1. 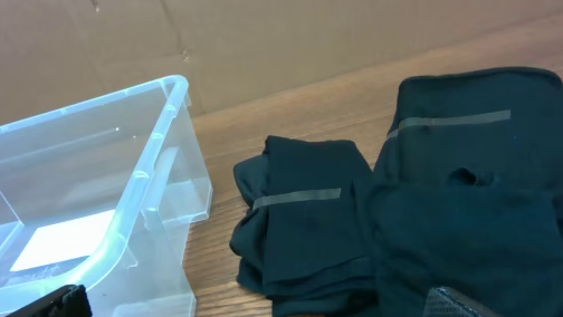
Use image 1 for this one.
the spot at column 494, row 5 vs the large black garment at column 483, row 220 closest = the large black garment at column 483, row 220
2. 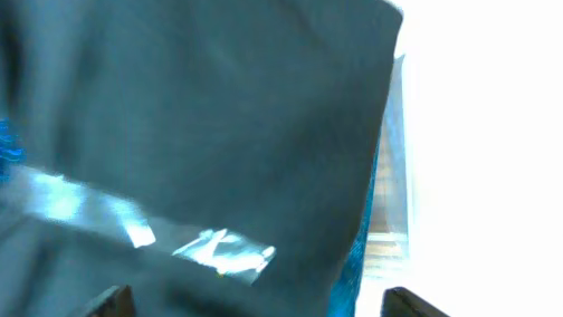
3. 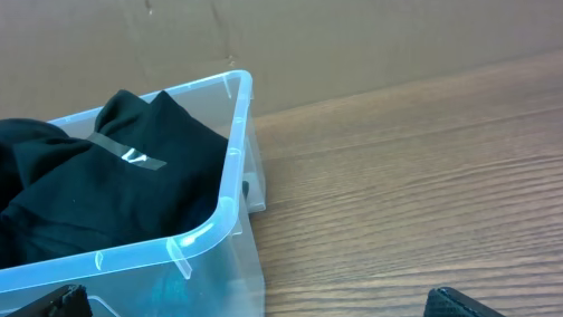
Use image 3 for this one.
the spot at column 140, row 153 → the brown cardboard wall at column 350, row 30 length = 41 centimeters
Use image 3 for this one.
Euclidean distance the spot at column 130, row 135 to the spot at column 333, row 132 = 30 centimeters
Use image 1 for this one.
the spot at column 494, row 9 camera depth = 60 centimeters
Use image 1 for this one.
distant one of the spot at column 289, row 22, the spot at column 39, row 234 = the spot at column 289, row 22
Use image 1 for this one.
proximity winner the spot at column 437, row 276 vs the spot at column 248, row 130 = the spot at column 437, row 276
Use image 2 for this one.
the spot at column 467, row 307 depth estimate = 22 centimeters
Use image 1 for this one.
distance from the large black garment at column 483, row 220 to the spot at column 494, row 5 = 51 centimeters
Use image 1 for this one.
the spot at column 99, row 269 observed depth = 18 centimeters
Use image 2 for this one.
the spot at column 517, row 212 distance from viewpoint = 21 centimeters
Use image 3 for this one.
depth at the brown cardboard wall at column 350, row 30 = 58 centimeters
